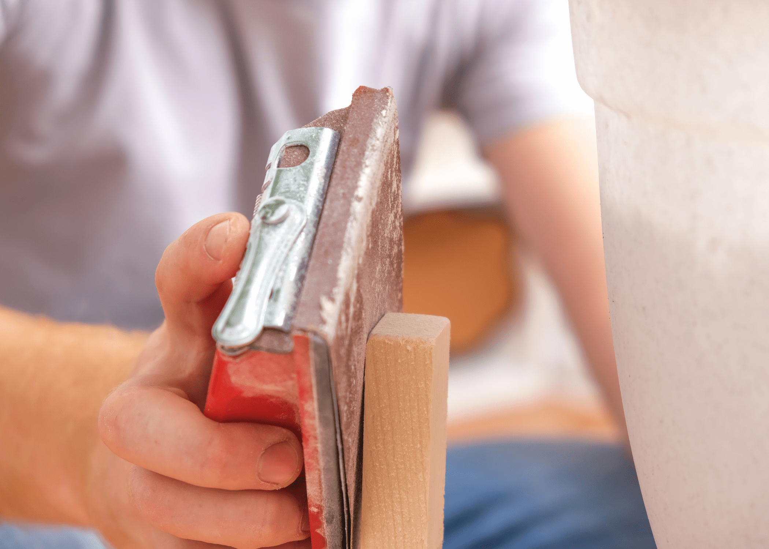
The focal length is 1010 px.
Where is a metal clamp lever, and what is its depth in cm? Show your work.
Pixel: (278, 246)
Endpoints: (244, 351), (316, 127)
Span in pixels = sqrt((316 - 244)**2 + (351 - 127)**2) = 235 px
Real span ~ 6.5 cm
Depth = focal length * real span / span in pixels = 1010 * 6.5 / 235 = 27.9 cm
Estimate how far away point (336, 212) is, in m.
0.285
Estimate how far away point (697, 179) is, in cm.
26.3
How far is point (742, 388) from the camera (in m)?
0.270
